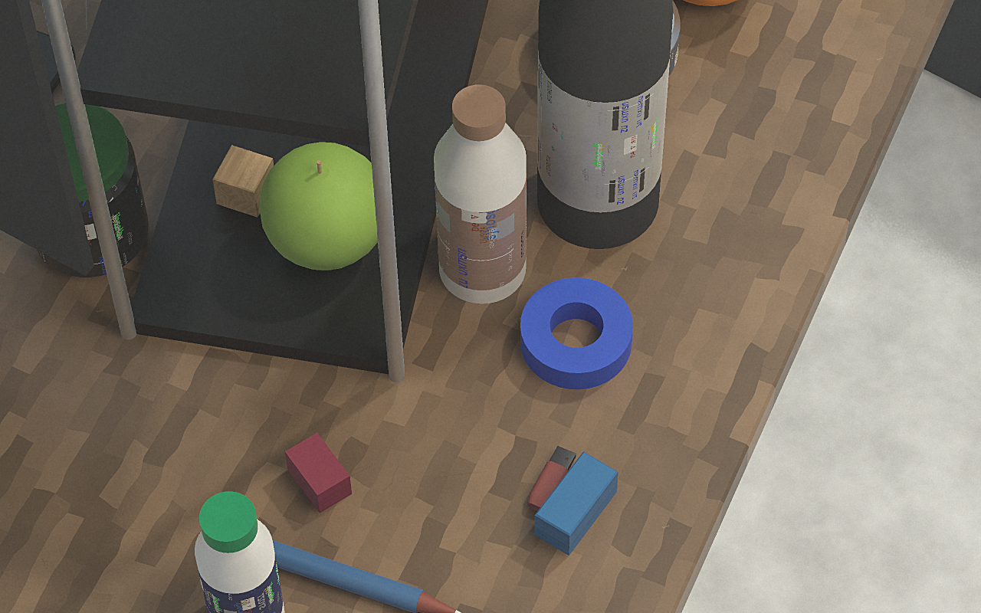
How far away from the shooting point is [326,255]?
5.197 feet

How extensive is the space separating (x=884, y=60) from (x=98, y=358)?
536mm

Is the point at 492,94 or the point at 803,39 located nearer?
the point at 492,94

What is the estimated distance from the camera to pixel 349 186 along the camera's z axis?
157.7 centimetres

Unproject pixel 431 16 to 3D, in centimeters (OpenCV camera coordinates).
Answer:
(-3.8, -18.7, 173.0)

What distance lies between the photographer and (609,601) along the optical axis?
4.985ft

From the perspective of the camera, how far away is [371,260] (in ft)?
5.35

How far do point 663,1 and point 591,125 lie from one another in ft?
0.29

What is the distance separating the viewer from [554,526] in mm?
1517

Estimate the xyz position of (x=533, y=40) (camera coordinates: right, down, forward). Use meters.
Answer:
(0.028, -0.172, 1.736)

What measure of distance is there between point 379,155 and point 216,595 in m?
0.26

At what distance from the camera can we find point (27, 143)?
1400 millimetres

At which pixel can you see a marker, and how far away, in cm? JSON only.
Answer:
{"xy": [357, 581], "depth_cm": 151.3}

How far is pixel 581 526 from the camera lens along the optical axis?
1526mm

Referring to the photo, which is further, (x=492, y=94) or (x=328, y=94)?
(x=492, y=94)

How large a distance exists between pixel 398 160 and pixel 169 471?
0.820 feet

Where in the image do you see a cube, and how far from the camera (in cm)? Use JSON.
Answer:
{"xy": [241, 180], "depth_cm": 162.9}

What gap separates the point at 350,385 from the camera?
5.243 feet

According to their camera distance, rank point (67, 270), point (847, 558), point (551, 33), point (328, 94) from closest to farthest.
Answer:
point (328, 94) → point (551, 33) → point (67, 270) → point (847, 558)
